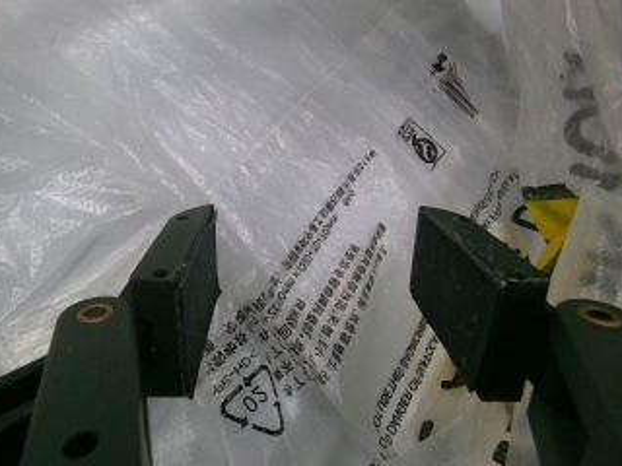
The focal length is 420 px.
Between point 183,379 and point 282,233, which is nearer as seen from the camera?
point 183,379

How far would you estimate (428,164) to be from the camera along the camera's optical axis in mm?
177

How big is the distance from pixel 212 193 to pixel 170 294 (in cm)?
6.3

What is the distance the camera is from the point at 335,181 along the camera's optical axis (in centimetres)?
15.0

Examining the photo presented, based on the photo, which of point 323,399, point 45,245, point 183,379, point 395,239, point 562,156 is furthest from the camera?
point 562,156

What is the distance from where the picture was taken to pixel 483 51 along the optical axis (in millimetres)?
220

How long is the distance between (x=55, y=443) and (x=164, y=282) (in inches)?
1.16

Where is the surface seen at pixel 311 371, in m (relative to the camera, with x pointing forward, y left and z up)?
(0.123, 0.000, -0.041)

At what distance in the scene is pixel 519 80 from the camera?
0.678 feet

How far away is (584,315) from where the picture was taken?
0.234 ft

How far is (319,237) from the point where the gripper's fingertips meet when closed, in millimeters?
28

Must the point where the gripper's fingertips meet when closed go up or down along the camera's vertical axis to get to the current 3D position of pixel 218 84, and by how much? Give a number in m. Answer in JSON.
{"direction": "up", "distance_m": 0.052}

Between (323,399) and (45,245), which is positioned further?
(323,399)

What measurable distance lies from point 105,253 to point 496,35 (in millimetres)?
222

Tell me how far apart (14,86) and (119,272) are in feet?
0.192

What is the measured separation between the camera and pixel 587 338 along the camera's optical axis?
2.61 inches

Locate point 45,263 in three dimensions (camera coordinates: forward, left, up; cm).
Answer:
(9.8, 6.5, -0.7)

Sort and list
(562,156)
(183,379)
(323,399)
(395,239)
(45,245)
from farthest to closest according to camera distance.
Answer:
(562,156) → (395,239) → (323,399) → (45,245) → (183,379)

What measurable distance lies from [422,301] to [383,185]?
2.68 inches

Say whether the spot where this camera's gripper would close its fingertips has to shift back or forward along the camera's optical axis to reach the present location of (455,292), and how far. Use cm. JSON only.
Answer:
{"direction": "back", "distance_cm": 2.5}

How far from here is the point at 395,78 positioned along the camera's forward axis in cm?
18.4

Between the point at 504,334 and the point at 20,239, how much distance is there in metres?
0.107

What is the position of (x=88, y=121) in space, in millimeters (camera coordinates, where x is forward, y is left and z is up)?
(114, 63, 32)

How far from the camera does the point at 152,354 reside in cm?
7.0

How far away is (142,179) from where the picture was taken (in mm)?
116

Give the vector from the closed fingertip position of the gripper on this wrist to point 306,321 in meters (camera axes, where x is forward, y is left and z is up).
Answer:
(0.016, 0.002, -0.025)

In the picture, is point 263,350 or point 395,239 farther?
point 395,239
